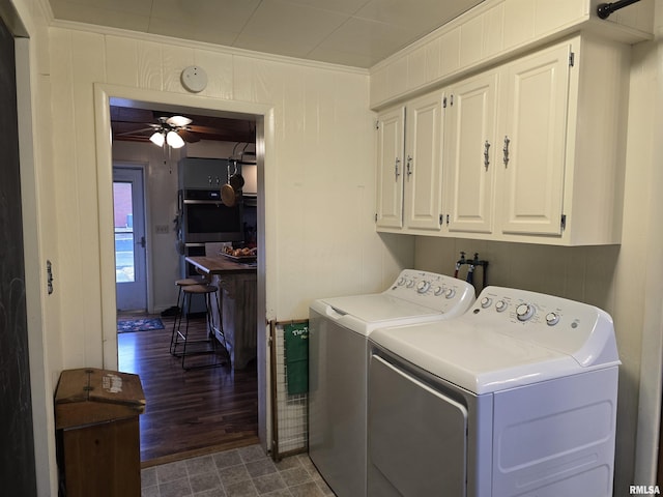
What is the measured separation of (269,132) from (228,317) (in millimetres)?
2192

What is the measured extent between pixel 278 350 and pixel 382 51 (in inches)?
68.3

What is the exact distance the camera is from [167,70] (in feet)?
7.26

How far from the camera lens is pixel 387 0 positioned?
69.9 inches

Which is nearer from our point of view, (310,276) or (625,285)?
(625,285)

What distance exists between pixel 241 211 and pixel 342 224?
3.43 m

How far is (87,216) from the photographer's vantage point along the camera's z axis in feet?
6.82

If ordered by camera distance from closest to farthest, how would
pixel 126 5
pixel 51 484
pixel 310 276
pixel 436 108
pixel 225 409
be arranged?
pixel 51 484 < pixel 126 5 < pixel 436 108 < pixel 310 276 < pixel 225 409

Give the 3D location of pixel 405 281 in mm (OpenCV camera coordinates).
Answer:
(411, 181, 2475)

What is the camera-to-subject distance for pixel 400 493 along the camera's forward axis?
1624 mm

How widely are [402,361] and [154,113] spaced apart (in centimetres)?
336

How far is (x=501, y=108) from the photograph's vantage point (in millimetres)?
1811

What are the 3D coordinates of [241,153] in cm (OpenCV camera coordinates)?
(-120, -127, 596)

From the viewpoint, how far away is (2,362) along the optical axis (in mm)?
1130

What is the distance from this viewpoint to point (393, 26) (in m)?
2.03

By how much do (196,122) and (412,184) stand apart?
3.02m

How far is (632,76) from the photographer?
64.7 inches

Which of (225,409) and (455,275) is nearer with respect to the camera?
(455,275)

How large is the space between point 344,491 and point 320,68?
7.28 feet

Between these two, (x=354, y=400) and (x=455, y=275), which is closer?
(x=354, y=400)

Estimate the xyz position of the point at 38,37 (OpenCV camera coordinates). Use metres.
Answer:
(-1.07, -0.77, 1.64)

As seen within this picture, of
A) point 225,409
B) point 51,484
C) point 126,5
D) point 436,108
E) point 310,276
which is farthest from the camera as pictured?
point 225,409

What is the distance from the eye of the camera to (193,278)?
5141 mm
